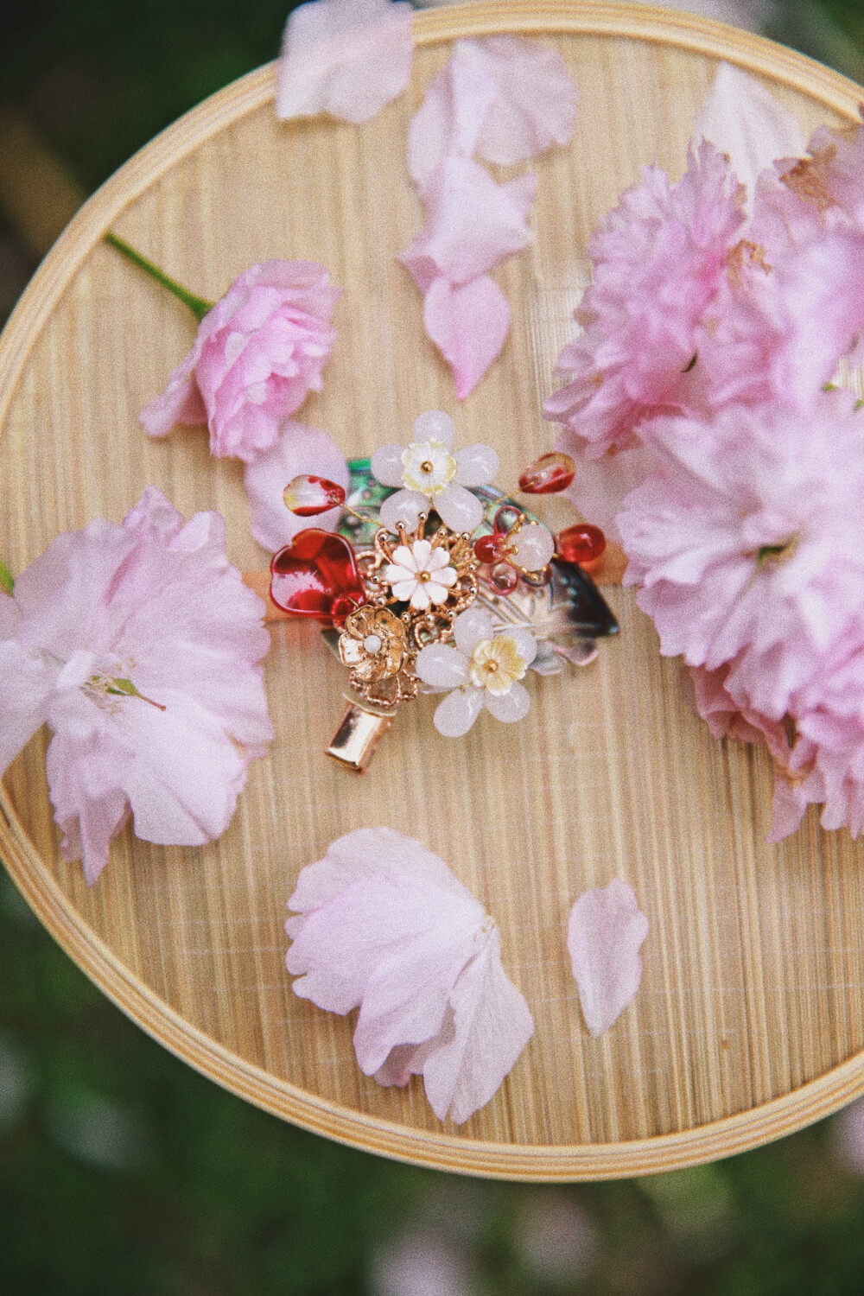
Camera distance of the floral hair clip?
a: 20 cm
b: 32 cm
a

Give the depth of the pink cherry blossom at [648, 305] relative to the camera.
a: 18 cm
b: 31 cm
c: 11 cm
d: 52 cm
a

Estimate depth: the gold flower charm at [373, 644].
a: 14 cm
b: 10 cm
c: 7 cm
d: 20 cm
d

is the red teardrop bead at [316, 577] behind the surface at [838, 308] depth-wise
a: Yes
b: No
a

